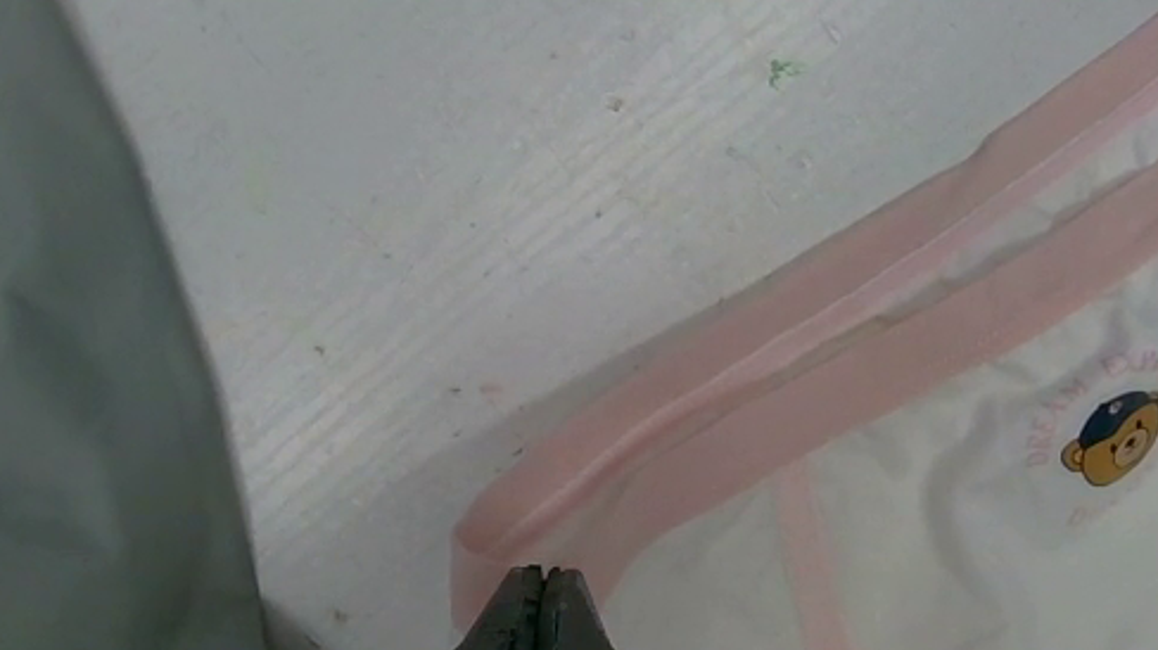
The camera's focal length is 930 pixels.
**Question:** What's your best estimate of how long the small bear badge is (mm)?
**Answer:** 23 mm

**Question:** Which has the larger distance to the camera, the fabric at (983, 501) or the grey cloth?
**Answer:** the fabric

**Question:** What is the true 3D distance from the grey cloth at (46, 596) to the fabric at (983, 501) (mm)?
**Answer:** 181 mm

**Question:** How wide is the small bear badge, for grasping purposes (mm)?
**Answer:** 14 mm

